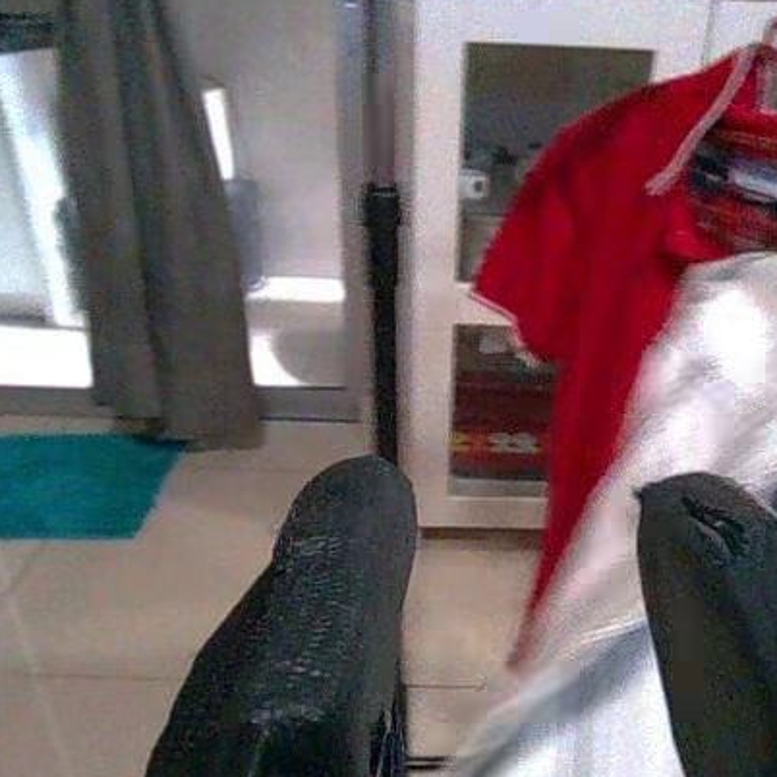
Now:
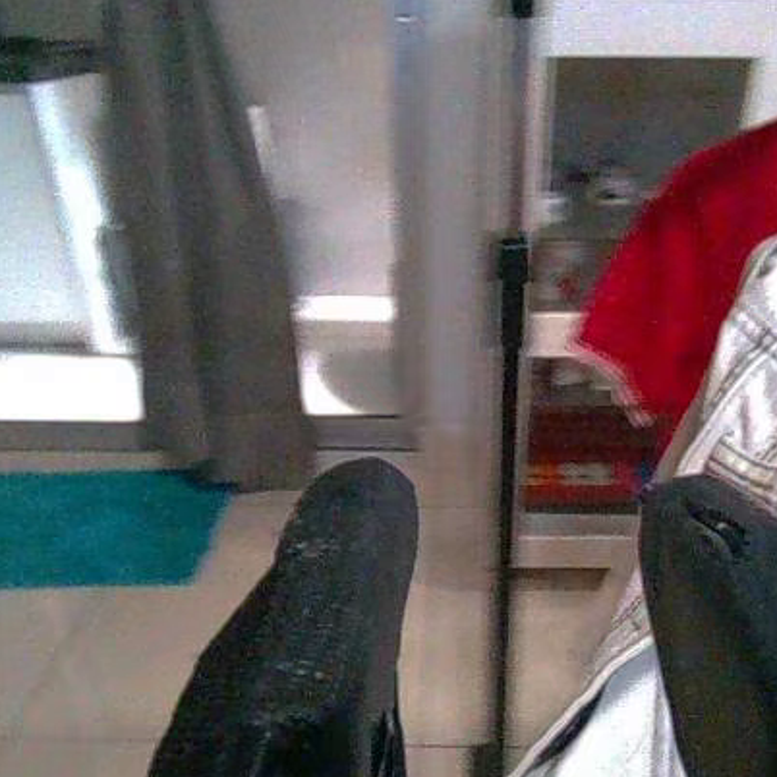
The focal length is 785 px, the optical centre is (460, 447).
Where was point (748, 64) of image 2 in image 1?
[651, 56]
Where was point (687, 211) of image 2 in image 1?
[560, 177]
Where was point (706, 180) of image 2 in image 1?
[575, 149]
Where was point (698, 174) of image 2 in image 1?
[569, 144]
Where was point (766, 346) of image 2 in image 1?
moved
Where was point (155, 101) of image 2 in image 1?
[108, 75]
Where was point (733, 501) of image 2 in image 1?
on the gripper
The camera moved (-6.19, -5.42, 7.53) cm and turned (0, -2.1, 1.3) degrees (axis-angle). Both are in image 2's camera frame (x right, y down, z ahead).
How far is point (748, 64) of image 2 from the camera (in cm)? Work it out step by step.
In image 1: (651, 56)
Lens distortion: small
With the camera's turn undone = (651, 56) rotated by (0, 2.1, -1.3) degrees = (673, 48)
Shift in x = 673 - 748 = -75 px
Pixels from centre = 673 - 460 = 213 px
Depth = (focal length × move right - pixels from centre × move ahead) / shift = (785 × (-6.19) - 213 × 7.53) / (-75) = (-4859.15 - 1603.89) / (-75) = -6463.04 / (-75) = 86.2 cm
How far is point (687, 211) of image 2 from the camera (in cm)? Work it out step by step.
In image 1: (560, 177)
Lens distortion: small
With the camera's turn undone = (560, 177) rotated by (0, 2.1, -1.3) degrees = (583, 173)
Shift in x = 583 - 687 = -104 px
Pixels from centre = 583 - 460 = 123 px
Depth = (focal length × move right - pixels from centre × move ahead) / shift = (785 × (-6.19) - 123 × 7.53) / (-104) = (-4859.15 - 926.19) / (-104) = -5785.34 / (-104) = 55.6 cm
